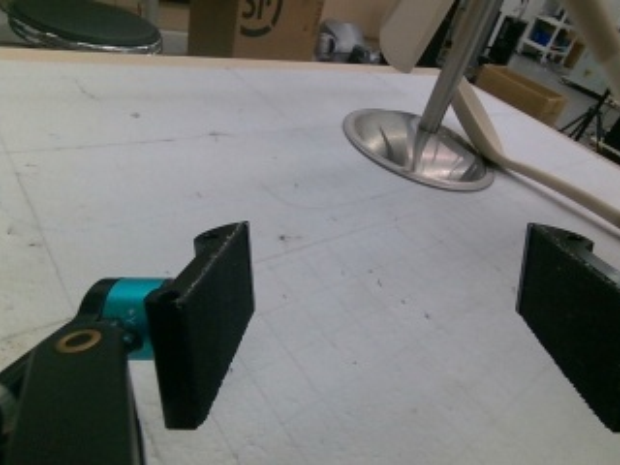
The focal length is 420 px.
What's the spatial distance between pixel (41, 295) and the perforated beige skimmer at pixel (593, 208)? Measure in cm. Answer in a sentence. The distance from pixel (41, 295) to the perforated beige skimmer at pixel (593, 208) is 41.4 cm.
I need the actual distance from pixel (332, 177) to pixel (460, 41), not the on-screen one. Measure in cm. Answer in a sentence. Pixel (332, 177) and pixel (460, 41) sit about 16.0 cm from each other.
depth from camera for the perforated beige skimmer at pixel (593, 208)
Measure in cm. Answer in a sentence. The distance between the lens and the perforated beige skimmer at pixel (593, 208) is 36.2 cm.
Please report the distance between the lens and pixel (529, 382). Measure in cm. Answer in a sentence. The camera sees pixel (529, 382) at a depth of 19.9 cm.
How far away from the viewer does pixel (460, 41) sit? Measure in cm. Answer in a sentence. The distance between the lens and pixel (460, 41) is 33.6 cm.
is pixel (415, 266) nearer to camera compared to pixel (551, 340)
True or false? false
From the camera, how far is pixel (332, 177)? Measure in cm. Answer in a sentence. From the viewpoint of this photo, pixel (332, 177) is 31.2 cm away.
